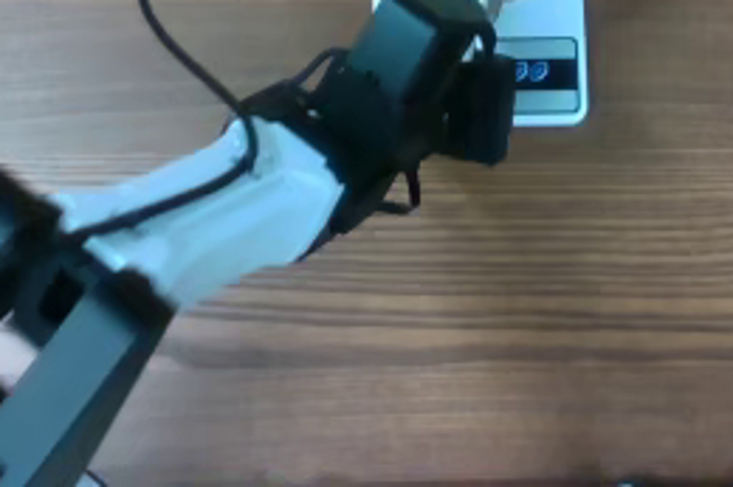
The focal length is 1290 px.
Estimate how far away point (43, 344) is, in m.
0.492
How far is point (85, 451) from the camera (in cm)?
46.7
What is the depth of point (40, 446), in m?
0.442
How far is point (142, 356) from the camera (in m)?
0.453
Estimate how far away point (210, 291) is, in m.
0.562
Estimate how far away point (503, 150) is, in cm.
80.2
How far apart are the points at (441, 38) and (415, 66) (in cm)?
2.2
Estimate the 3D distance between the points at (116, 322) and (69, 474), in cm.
6.4
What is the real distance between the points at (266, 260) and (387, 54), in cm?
13.4
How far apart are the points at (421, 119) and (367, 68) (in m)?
0.072
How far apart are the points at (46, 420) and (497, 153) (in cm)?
40.3
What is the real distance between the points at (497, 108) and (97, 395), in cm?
39.5
